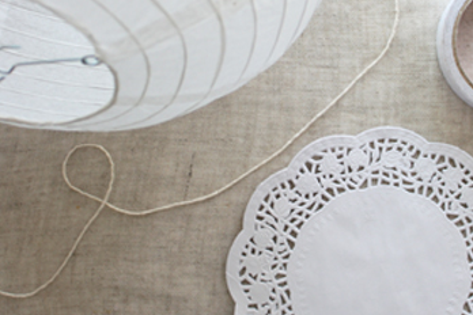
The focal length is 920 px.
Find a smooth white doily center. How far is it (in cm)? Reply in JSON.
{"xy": [379, 276], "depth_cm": 58.5}
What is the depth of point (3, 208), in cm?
58.6
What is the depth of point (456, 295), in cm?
58.5
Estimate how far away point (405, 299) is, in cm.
58.5
